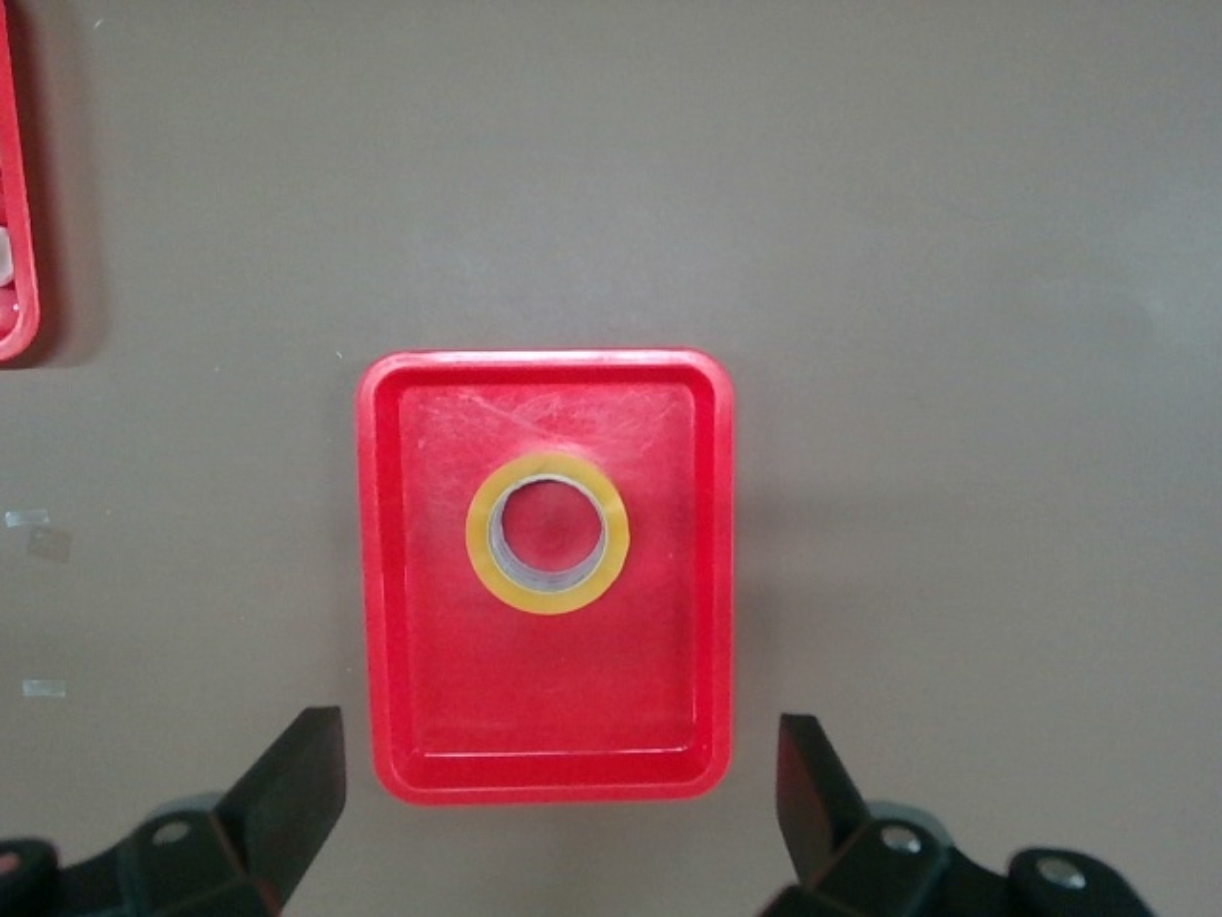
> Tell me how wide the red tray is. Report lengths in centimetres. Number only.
26.7
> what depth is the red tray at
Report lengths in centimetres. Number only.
56.1
